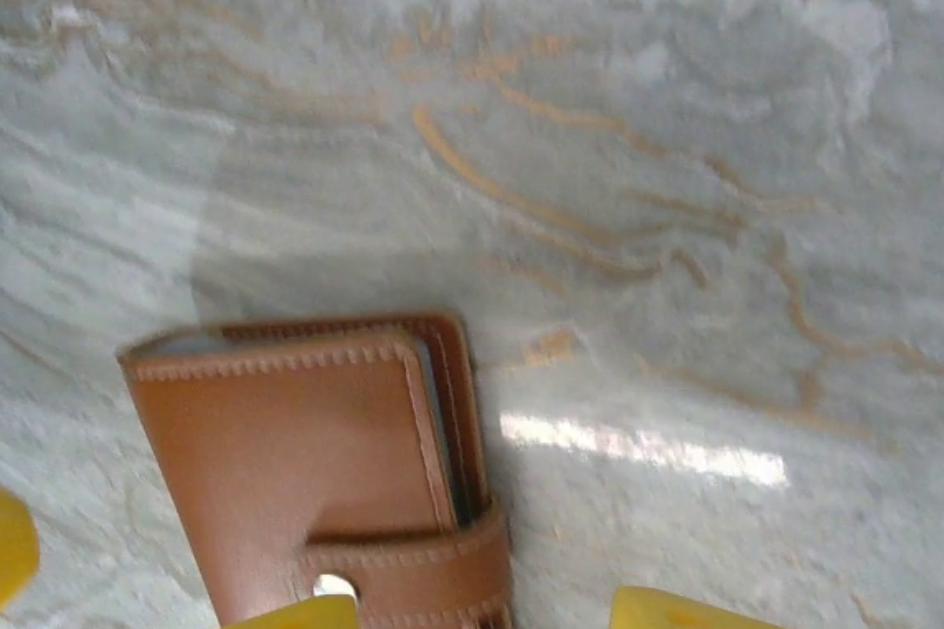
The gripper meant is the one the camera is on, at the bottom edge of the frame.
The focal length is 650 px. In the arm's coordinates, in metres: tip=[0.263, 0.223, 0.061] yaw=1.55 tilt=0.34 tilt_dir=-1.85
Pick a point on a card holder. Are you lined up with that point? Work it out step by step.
Card holder: at (316, 443)
Going straight down, the gripper lands at: (556, 468)
Error right in the image ≈ -0.043 m
Error up in the image ≈ 0.010 m
Image right, in the arm's axes = (cos(yaw), sin(yaw)) = (cos(1.55), sin(1.55)) = (0.021, 1.000)
Image up, in the arm's axes = (-sin(yaw), cos(yaw)) = (-1.000, 0.021)
Move = error right · image right + error up · image up = -0.043 · (0.021, 1.000) + 0.010 · (-1.000, 0.021) = (-0.011, -0.043) m
New position = tip + move = (0.263, 0.223) + (-0.011, -0.043) = (0.252, 0.180) m
Distance to move = √((-0.011)² + (-0.043)²) = 0.044 m
Lined up (within 0.02 m)? 0.044 ≥ 0.02, so no
